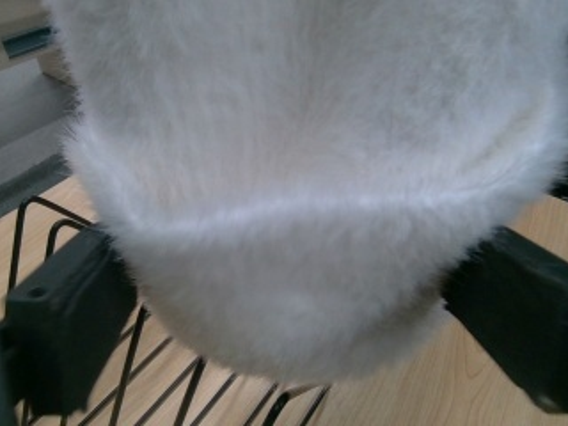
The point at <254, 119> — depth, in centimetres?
Around 7.0 centimetres.

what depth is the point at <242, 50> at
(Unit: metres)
It's about 0.065 metres away.

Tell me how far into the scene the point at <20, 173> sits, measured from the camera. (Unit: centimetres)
It's 126.3 centimetres away.

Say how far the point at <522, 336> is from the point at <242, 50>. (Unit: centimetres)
The distance is about 7.4 centimetres.

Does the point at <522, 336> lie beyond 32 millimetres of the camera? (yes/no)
Yes.

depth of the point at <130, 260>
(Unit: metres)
Estimated at 0.078 metres.

